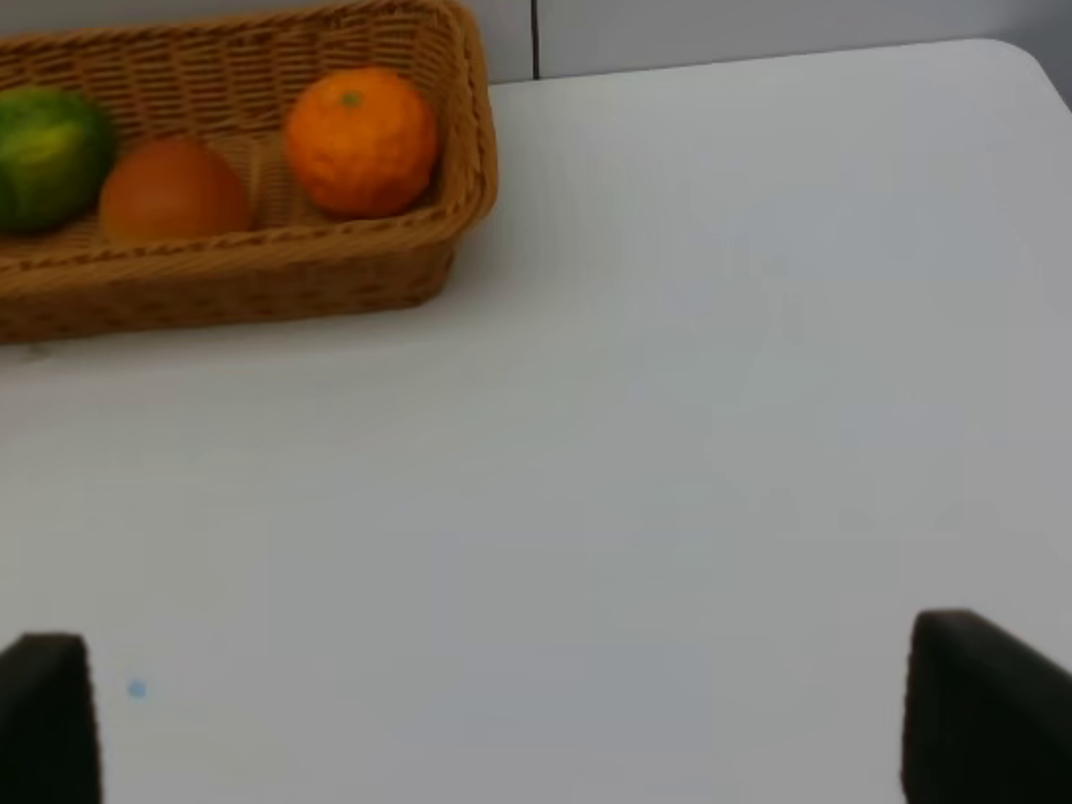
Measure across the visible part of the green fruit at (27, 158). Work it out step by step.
True size ≈ 7.1 cm
Endpoints: (27, 87), (27, 232)
Size in pixels = 232 − 87 = 145 px
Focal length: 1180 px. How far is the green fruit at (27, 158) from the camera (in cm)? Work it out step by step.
Depth = focal length × true size ÷ size in pixels = 1180 × 7.1 ÷ 145 = 57.8 cm
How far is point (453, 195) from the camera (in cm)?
54.8
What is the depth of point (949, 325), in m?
0.537
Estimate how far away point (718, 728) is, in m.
0.408
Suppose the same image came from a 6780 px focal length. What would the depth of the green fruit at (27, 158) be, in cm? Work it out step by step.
Depth = focal length × true size ÷ size in pixels = 6780 × 7.1 ÷ 145 = 332.0 cm
